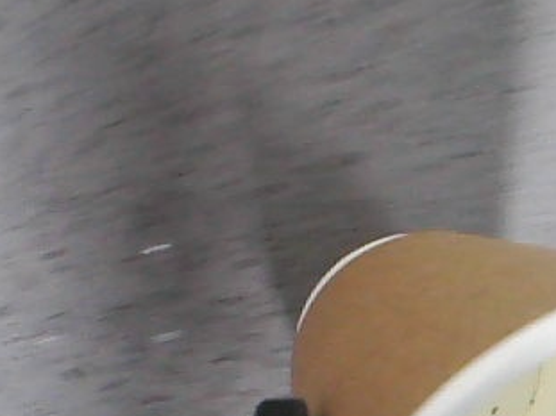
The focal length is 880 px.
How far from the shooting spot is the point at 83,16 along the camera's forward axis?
0.751 feet

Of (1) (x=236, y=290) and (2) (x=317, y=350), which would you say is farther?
(1) (x=236, y=290)

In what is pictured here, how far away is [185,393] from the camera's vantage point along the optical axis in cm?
22.5

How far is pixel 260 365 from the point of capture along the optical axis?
8.89 inches

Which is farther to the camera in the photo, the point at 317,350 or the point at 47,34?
the point at 47,34

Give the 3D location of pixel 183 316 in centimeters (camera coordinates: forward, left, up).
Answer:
(22.6, 2.4, -2.8)

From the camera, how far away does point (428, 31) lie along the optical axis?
0.23m

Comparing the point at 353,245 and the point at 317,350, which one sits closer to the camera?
the point at 317,350

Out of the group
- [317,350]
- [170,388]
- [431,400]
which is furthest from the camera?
[170,388]

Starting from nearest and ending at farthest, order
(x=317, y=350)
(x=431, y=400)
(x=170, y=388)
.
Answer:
1. (x=431, y=400)
2. (x=317, y=350)
3. (x=170, y=388)

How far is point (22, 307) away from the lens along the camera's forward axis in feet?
0.74

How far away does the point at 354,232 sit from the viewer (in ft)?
0.75

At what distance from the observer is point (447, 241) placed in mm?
174

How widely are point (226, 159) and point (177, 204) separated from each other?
1.7cm

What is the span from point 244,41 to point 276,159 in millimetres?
31

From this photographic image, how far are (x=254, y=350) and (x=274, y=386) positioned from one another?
1.1cm

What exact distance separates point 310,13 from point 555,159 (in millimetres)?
75

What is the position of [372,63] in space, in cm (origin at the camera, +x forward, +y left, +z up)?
(22.9, -2.5, 3.8)

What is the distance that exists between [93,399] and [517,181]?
0.12m

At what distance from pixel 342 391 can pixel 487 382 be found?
3.8 centimetres

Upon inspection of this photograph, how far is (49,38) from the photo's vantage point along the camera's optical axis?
229 mm

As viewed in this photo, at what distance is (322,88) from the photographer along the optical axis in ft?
0.75

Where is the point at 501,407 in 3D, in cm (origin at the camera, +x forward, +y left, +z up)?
(19.5, -5.0, -4.5)
